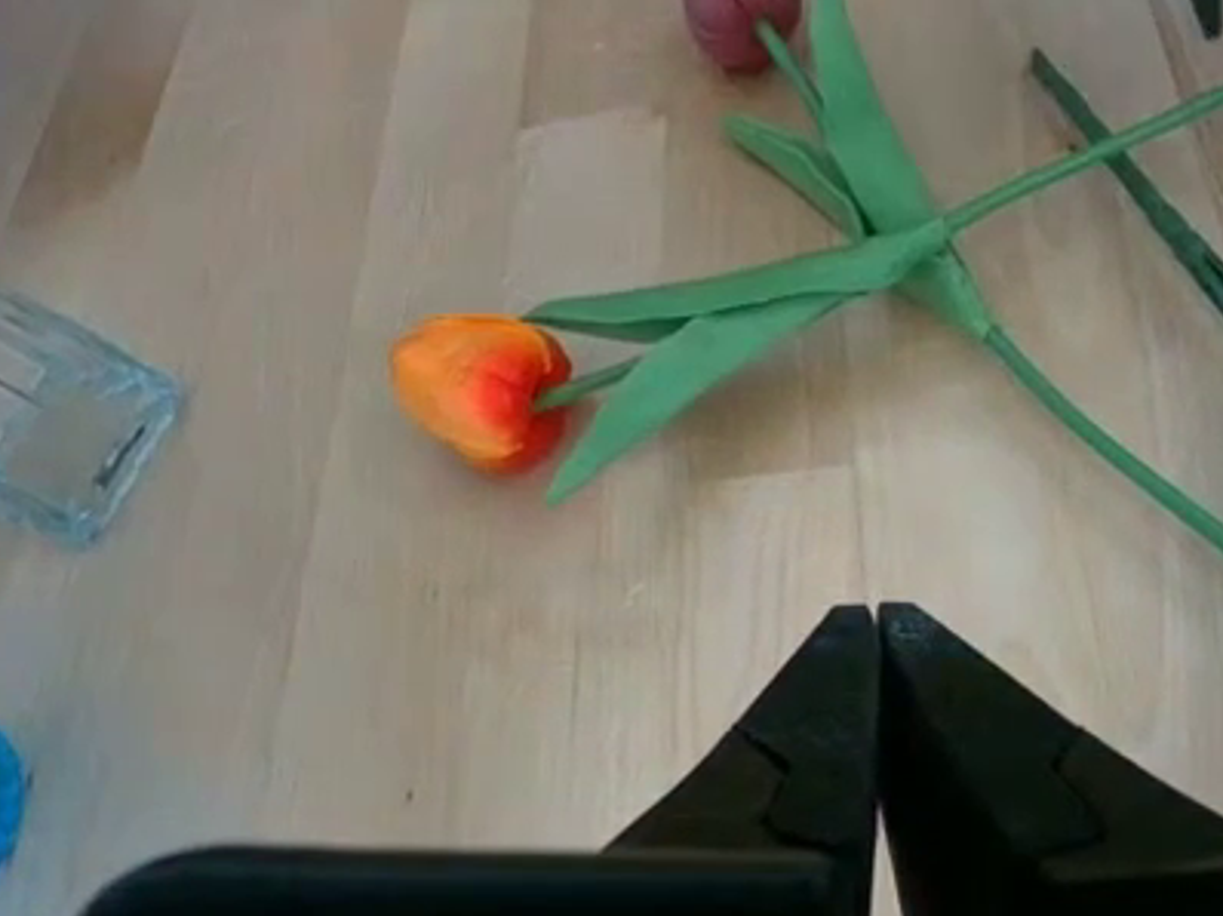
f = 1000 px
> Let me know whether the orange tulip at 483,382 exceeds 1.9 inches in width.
Nope.
